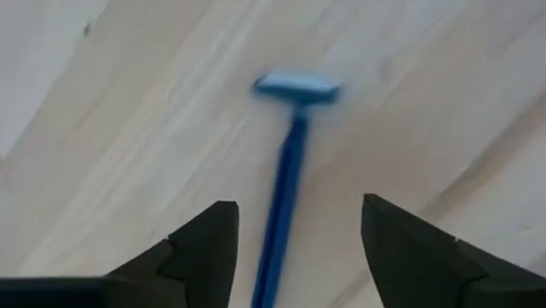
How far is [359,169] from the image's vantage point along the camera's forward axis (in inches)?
6.47

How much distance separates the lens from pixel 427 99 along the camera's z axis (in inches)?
6.13

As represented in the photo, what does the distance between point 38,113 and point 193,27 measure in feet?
0.343

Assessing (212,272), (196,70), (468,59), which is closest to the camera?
(212,272)

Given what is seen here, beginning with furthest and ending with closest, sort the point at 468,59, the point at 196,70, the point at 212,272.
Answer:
the point at 196,70, the point at 468,59, the point at 212,272

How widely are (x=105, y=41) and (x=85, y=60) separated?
0.053 ft

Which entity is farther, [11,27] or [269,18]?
[11,27]

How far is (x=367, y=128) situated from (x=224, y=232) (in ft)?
0.333

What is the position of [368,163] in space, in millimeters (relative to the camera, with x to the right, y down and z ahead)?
(45, 4, 163)

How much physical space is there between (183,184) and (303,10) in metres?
0.105

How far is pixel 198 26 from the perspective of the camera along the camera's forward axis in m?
0.172

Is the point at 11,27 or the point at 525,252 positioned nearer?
the point at 525,252

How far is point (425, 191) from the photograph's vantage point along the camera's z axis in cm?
16.0

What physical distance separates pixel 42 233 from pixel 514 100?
0.255m

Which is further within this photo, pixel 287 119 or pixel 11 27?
pixel 11 27

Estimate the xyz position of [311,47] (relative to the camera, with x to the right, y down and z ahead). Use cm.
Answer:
(1.8, -5.0, 16.3)

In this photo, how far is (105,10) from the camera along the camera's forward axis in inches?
7.09

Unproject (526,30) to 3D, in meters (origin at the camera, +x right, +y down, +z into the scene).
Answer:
(0.107, -0.052, 0.146)

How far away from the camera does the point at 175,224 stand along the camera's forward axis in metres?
0.185

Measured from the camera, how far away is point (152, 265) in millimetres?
63

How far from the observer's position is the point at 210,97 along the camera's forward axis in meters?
0.174

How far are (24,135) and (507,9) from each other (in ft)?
0.836

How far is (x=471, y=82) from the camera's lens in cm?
15.2
